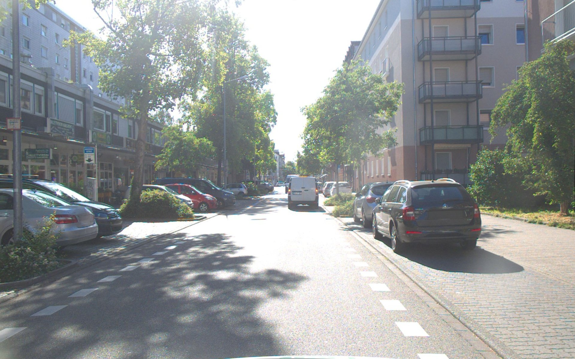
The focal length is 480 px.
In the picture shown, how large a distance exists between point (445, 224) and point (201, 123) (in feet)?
128

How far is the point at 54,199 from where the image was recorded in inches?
453

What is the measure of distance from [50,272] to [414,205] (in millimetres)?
6836

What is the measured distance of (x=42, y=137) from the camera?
911 inches

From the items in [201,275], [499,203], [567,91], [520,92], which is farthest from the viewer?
[499,203]

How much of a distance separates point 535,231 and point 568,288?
674cm

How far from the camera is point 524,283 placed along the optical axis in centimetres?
693

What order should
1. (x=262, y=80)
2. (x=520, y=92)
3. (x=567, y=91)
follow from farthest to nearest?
(x=262, y=80)
(x=520, y=92)
(x=567, y=91)

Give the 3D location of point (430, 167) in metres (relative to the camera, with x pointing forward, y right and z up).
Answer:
(33.56, 9.62, 0.59)

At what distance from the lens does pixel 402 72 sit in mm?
33628

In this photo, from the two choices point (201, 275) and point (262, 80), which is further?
point (262, 80)

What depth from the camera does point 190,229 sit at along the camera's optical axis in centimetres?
1754

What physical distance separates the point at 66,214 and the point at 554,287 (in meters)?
9.39

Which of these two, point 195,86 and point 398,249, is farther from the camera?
point 195,86

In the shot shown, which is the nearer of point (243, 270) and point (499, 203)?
point (243, 270)

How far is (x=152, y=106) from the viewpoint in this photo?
69.1 ft

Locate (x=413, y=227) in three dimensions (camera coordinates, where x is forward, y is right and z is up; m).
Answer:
(9.63, 2.41, -0.97)

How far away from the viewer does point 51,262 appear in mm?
8641

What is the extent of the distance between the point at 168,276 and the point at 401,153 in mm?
28105

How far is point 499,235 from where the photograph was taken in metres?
12.3

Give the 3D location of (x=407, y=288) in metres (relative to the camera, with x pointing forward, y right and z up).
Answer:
(7.07, 1.69, -1.56)

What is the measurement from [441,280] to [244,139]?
45689 mm

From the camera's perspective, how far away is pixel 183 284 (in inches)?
295
